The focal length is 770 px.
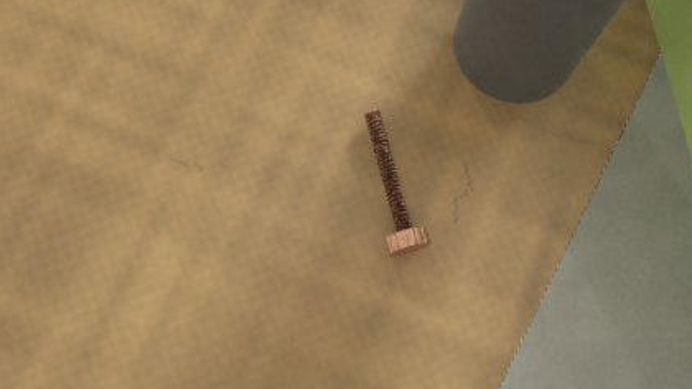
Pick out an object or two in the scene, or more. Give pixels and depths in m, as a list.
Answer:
- bolt [394,193]: 0.126 m

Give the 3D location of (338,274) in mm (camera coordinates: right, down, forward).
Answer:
(-1, 13, 127)

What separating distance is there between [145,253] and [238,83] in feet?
0.108

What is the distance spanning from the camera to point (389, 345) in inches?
4.89

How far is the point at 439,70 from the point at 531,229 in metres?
0.033

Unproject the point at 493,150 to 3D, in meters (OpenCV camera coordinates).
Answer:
(0.026, -0.008, 0.133)

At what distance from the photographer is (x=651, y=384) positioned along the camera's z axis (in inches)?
4.83

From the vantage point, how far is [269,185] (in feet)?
0.429

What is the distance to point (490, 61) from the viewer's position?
0.125m

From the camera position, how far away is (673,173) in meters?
0.132

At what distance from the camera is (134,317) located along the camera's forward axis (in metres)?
0.125

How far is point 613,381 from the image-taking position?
0.123m

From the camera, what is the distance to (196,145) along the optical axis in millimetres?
132
